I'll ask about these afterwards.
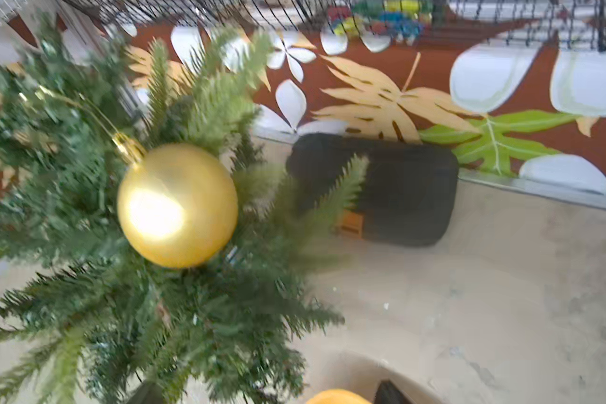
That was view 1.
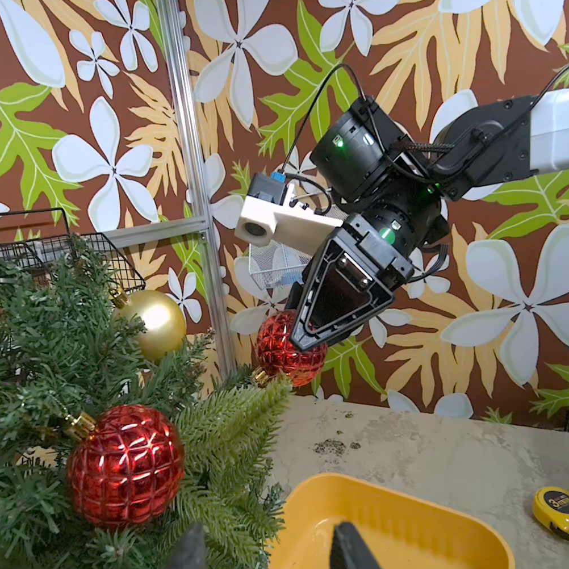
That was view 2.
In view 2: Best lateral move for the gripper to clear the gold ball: right.
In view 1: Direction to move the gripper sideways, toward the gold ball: left.
